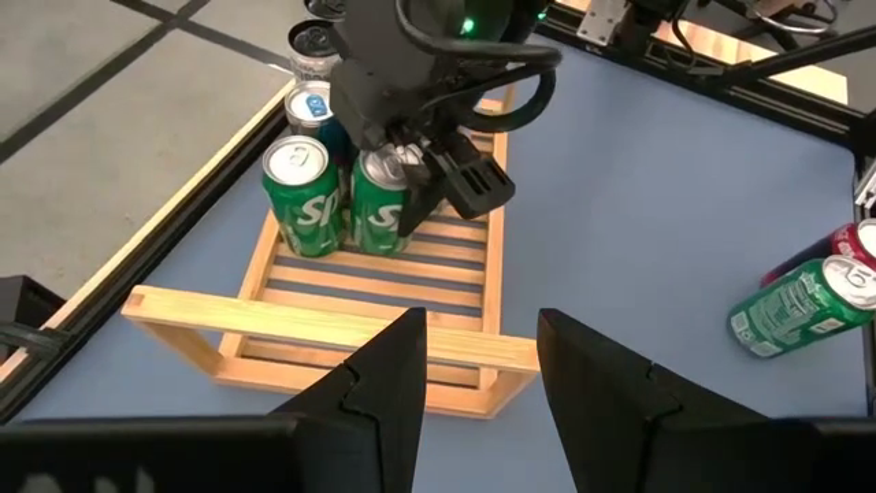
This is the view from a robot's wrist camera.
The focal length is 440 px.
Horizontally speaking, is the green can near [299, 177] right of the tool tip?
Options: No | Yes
No
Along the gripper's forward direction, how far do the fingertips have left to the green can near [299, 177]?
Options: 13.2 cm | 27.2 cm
27.2 cm
